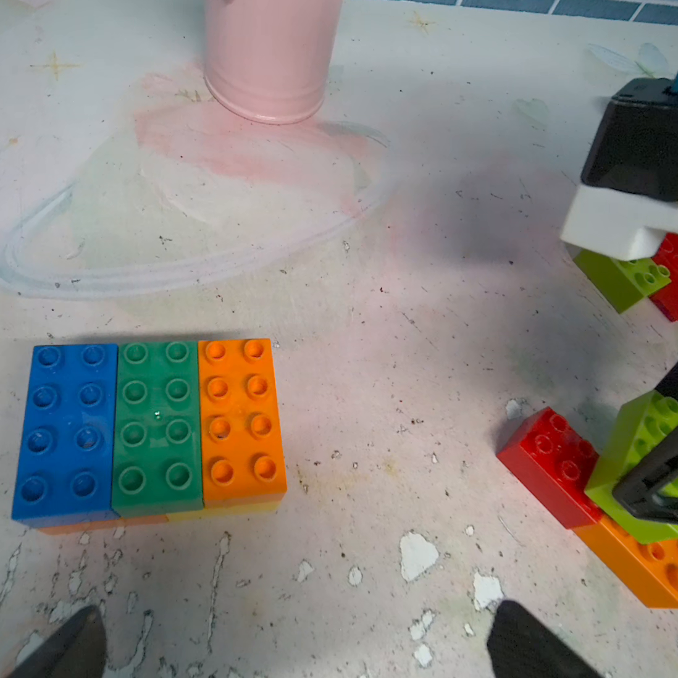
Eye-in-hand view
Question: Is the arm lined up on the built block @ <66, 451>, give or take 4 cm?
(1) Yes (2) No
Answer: 2

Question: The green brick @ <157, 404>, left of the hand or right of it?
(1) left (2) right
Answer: 1

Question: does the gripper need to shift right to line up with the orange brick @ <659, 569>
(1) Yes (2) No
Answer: 1

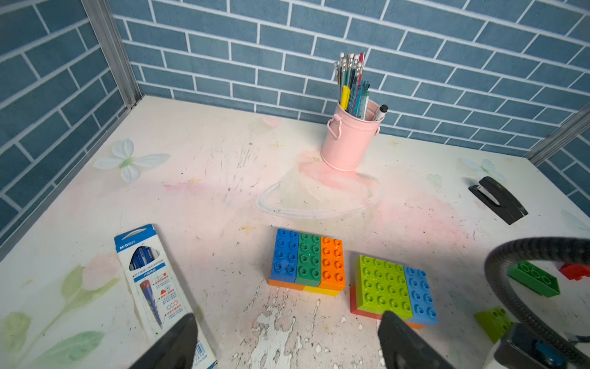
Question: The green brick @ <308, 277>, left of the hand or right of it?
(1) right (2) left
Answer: 1

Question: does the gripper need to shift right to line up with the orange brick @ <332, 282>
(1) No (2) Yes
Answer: 2

